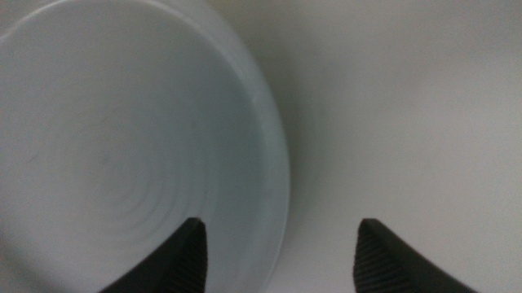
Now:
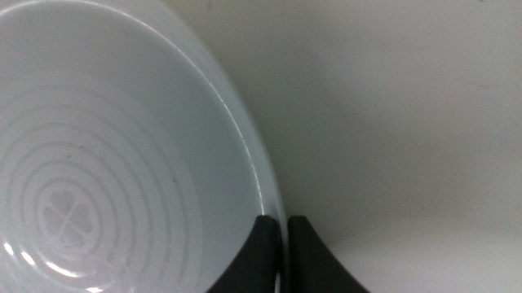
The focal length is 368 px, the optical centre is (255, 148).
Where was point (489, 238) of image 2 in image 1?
[70, 136]
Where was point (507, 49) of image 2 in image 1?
[47, 33]
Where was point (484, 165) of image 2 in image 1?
[55, 97]
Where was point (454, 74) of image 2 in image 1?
[29, 52]
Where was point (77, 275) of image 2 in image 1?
out of view
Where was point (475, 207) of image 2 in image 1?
[59, 121]
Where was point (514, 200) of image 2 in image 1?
[74, 112]
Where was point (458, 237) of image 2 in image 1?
[57, 140]
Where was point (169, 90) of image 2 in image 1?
out of view
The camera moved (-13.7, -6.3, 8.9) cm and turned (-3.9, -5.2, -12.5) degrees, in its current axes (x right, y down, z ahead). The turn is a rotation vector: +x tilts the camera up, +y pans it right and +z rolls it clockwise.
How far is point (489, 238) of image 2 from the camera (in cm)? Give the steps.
Match in image 1: (70, 136)
Lens distortion: small
Without the rotation = (70, 136) rotated by (3.9, 5.2, 12.5) degrees = (118, 77)
Shift in x = 118 - 489 = -371 px
Pixels from centre = 118 - 255 = -137 px
Depth = (focal length * move right - pixels from centre * move ahead) / shift = (368 * (-13.7) - (-137) * 8.9) / (-371) = (-5041.6 - (-1219.3)) / (-371) = -3822.3 / (-371) = 10.3 cm
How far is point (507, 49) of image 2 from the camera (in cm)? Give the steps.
Match in image 1: (47, 33)
Lens distortion: small
Without the rotation = (47, 33) rotated by (3.9, 5.2, 12.5) degrees = (115, -28)
Shift in x = 115 - 507 = -392 px
Pixels from centre = 115 - 255 = -140 px
Depth = (focal length * move right - pixels from centre * move ahead) / shift = (368 * (-13.7) - (-140) * 8.9) / (-392) = (-5041.6 - (-1246)) / (-392) = -3795.6 / (-392) = 9.7 cm
